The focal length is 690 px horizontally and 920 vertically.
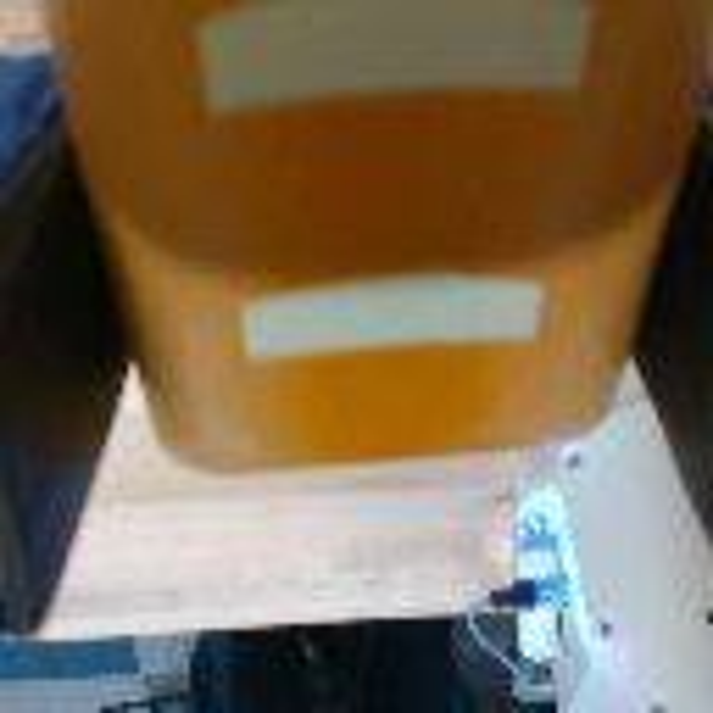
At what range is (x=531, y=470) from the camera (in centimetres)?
48.3

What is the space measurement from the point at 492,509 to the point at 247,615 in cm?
21.2

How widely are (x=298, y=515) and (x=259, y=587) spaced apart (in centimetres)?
7.5

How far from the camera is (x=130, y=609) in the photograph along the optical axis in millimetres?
557

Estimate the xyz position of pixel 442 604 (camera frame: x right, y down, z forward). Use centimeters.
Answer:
(7.2, 15.7, 58.0)

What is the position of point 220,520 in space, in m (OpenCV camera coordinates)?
(-0.102, 0.092, 0.509)

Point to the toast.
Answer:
(392, 225)

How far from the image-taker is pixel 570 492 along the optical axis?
454 mm

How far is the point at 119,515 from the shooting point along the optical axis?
500 mm

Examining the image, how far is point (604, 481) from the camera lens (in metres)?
0.44

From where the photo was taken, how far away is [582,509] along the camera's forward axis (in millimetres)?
446

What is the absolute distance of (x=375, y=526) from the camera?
523 millimetres

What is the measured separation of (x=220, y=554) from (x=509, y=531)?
0.22 m

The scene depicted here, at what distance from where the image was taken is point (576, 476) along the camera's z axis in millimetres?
453

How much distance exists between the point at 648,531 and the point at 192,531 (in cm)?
31.3
